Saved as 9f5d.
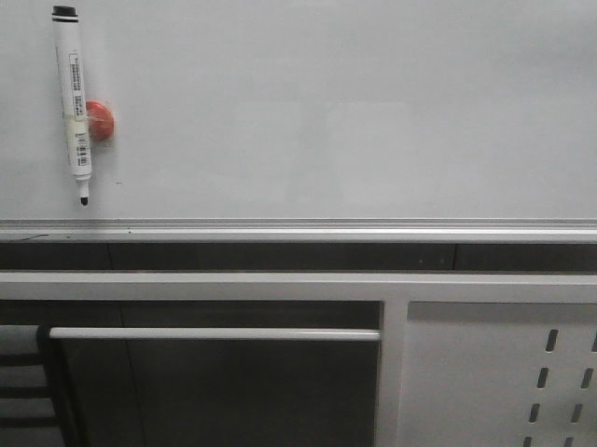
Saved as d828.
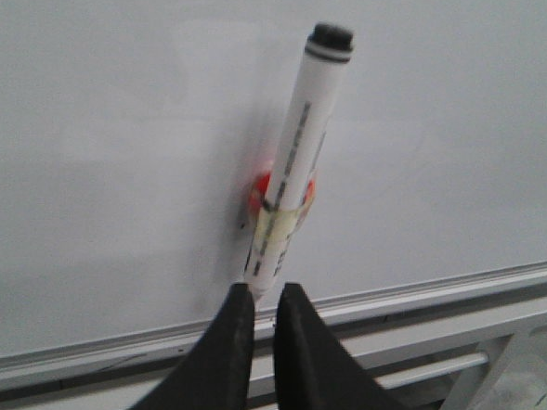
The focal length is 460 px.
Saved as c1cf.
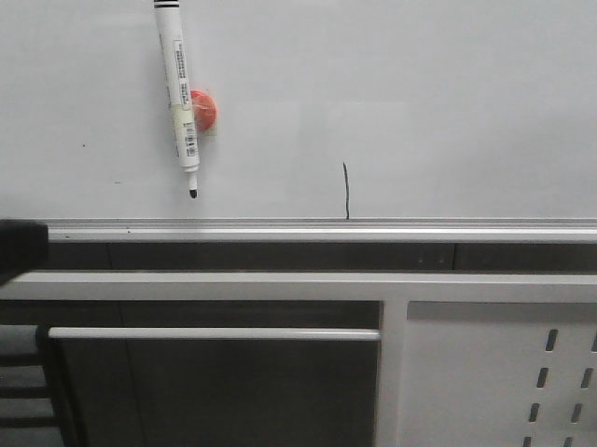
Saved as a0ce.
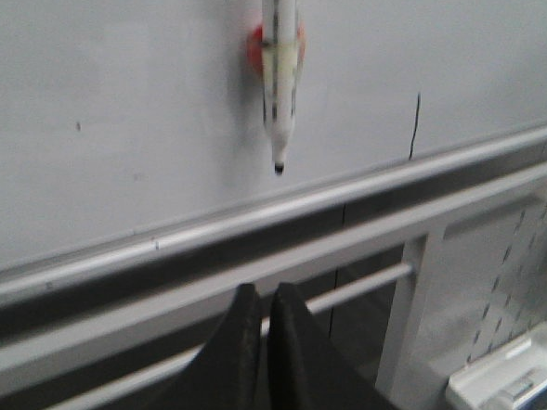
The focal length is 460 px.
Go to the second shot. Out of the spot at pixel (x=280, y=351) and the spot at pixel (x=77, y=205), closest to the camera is the spot at pixel (x=280, y=351).
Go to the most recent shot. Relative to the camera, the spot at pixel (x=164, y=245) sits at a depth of 23.1 centimetres.
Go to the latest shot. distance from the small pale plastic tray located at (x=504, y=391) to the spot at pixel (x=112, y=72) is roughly 55.1 centimetres
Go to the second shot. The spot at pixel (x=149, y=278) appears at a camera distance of 20.5 centimetres.
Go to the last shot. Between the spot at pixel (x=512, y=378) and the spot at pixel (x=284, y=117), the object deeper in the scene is the spot at pixel (x=512, y=378).
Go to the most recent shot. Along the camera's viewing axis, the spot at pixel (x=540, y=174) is 40.3 centimetres out.
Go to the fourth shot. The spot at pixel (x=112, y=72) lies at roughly 18.1 centimetres from the camera.
